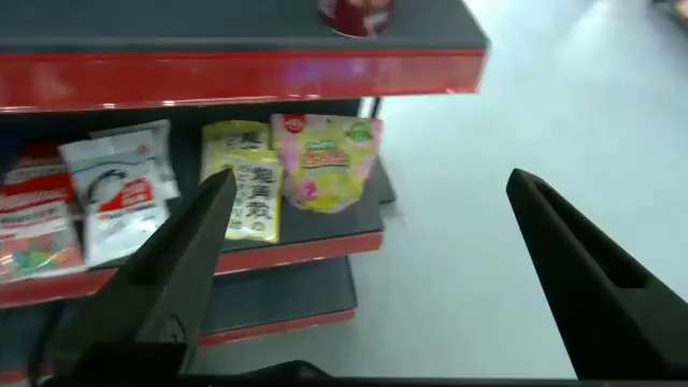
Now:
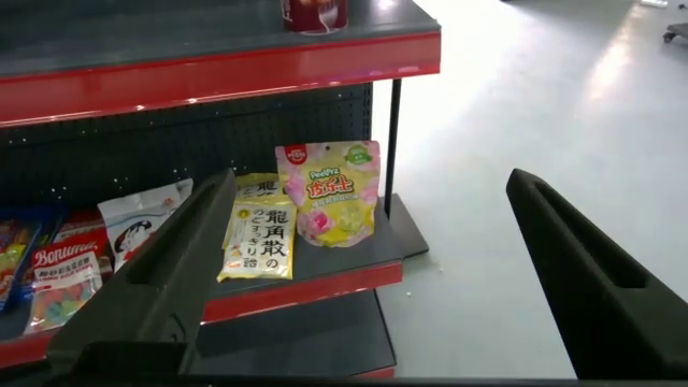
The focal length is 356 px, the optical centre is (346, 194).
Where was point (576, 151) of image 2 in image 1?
[547, 114]
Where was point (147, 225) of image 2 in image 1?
[121, 174]
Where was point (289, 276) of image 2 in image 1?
[274, 240]
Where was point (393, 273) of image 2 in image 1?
[373, 242]
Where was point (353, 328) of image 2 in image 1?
[320, 272]
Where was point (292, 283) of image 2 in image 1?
[277, 246]
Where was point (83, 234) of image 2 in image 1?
[45, 177]
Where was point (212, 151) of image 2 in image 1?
hidden
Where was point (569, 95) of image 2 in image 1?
[552, 52]
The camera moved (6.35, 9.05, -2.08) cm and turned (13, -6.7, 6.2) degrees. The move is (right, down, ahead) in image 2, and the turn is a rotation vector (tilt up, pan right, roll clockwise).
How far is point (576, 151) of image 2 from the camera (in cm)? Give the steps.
In image 1: (547, 114)
Lens distortion: small
Without the rotation = (547, 114) rotated by (-13, 6.7, -6.2) degrees = (592, 169)
Parallax in y = 169 − 151 = 18 px
Pixels from centre = 169 − 194 = -25 px
Depth = (focal length × move down − pixels from centre × move ahead) ÷ parallax = (356 × 9.05 − (-25) × (-2.08)) ÷ 18 = (3221.8 − 52) ÷ 18 = 3169.8 ÷ 18 = 176.1 cm
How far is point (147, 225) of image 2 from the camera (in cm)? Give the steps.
In image 1: (121, 174)
Lens distortion: small
Without the rotation = (121, 174) rotated by (-13, 6.7, -6.2) degrees = (175, 275)
Parallax in y = 275 − 225 = 50 px
Pixels from centre = 275 − 194 = 81 px
Depth = (focal length × move down − pixels from centre × move ahead) ÷ parallax = (356 × 9.05 − 81 × (-2.08)) ÷ 50 = (3221.8 − (-168.48)) ÷ 50 = 3390.28 ÷ 50 = 67.8 cm
